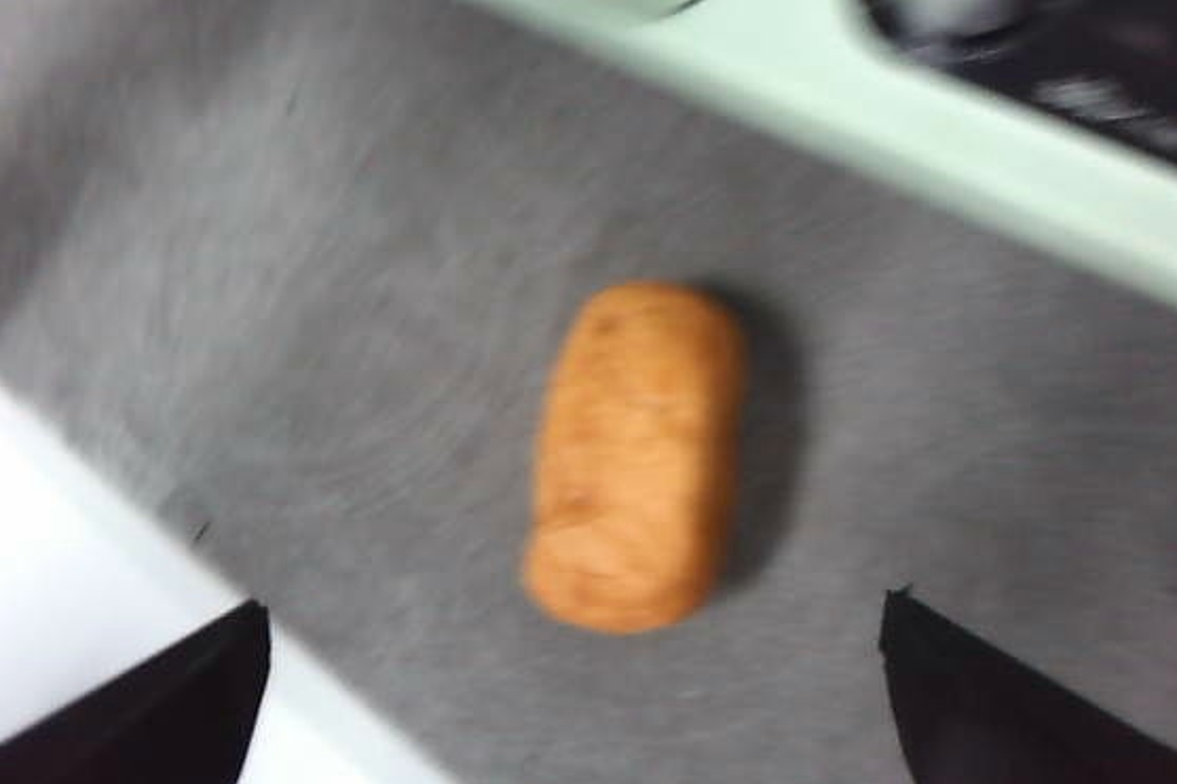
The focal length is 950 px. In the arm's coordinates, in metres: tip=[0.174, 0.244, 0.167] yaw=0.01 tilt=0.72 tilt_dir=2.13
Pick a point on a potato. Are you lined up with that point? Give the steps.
Potato: at (637, 461)
Spot straight below the gripper: (804, 627)
Gap right in the picture ≈ -0.028 m
Gap up in the picture ≈ 0.038 m
Picture right, in the arm's axes = (cos(yaw), sin(yaw)) = (cos(0.01), sin(0.01)) = (1.000, 0.010)
Picture up, in the arm's axes = (-sin(yaw), cos(yaw)) = (-0.010, 1.000)
Move = gap right × picture right + gap up × picture up = -0.028 × (1.000, 0.010) + 0.038 × (-0.010, 1.000) = (-0.028, 0.038) m
New position = tip + move = (0.174, 0.244) + (-0.028, 0.038) = (0.146, 0.282) m
Length of the move = √((-0.028)² + 0.038²) = 0.047 m
Lined up (within 0.02 m)? 0.047 ≥ 0.02, so no
